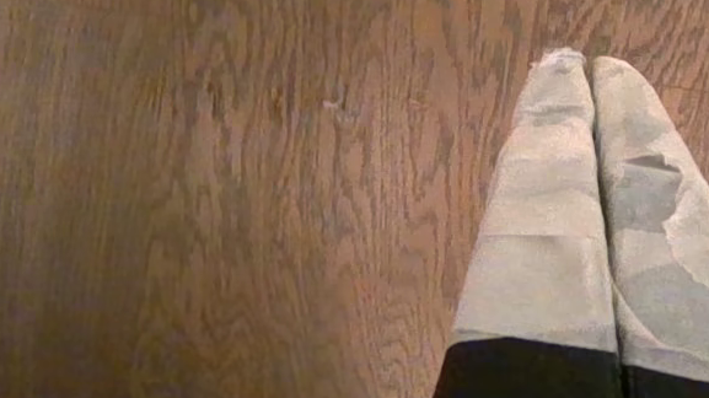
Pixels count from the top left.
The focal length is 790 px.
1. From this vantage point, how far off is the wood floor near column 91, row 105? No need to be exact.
around 635 mm
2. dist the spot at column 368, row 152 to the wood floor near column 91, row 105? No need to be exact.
around 210 mm
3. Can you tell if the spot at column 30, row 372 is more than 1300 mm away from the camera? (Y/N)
N
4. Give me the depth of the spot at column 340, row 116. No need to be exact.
around 603 mm
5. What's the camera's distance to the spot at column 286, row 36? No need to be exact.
around 601 mm
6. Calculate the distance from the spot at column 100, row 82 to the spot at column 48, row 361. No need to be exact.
around 218 mm
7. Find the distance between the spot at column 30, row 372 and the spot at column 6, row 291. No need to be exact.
around 65 mm
